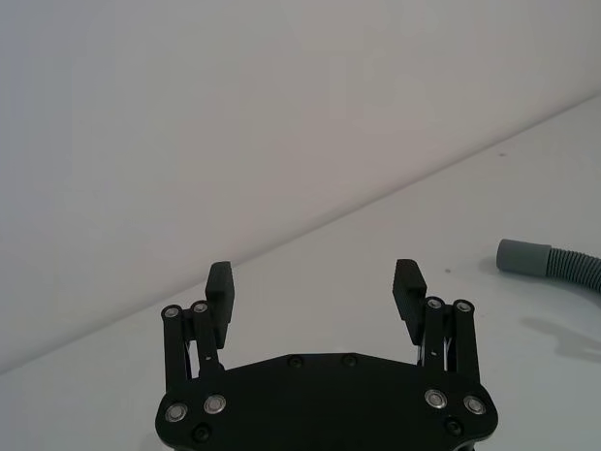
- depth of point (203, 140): 37.0 centimeters
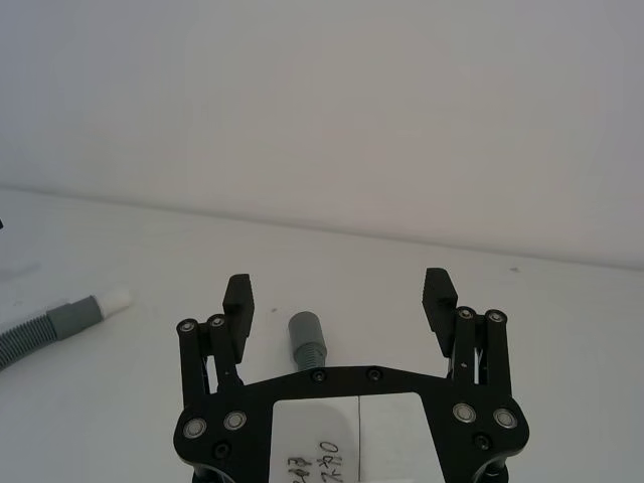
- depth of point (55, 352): 31.8 centimeters
